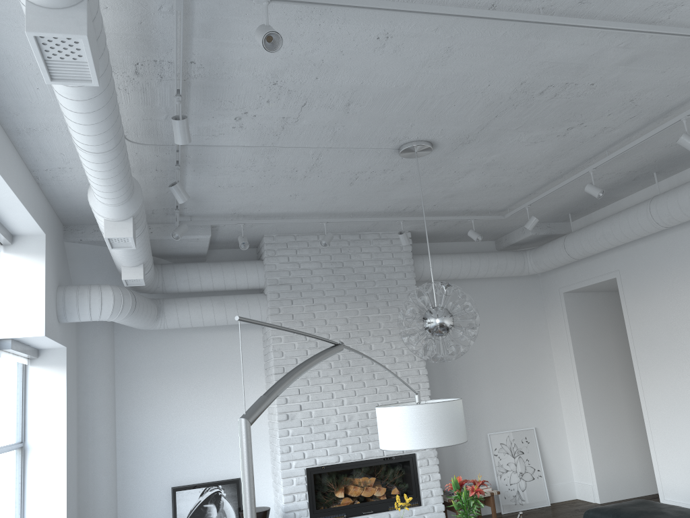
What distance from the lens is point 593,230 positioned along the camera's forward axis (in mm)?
6116

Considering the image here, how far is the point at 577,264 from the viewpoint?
23.1 ft

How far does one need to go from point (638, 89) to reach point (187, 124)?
2.78 m

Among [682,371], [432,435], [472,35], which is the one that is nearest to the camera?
[432,435]

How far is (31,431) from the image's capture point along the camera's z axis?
504cm

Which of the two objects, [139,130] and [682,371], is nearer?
[139,130]

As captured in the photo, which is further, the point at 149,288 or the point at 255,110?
the point at 149,288

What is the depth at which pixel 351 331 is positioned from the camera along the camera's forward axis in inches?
248

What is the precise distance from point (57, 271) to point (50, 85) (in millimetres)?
2332

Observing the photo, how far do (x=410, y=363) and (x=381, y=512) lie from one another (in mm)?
1518

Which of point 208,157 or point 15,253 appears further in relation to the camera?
point 15,253

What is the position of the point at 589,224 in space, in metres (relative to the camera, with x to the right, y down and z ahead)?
(2.57, -0.36, 6.29)

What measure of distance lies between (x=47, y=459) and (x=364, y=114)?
3898mm

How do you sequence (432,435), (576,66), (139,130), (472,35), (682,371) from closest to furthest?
(432,435) < (472,35) < (576,66) < (139,130) < (682,371)

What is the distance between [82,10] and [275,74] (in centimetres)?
148

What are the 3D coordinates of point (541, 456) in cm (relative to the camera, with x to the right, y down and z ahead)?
(236, 238, 719)

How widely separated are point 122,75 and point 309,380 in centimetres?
380

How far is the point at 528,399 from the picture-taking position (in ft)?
24.0

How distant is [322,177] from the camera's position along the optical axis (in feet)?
15.6

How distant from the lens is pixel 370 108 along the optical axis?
366 centimetres

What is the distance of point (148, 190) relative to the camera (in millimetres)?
4674

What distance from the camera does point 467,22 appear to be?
287 centimetres

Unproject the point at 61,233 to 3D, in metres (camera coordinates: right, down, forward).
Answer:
(-2.48, -0.23, 5.22)
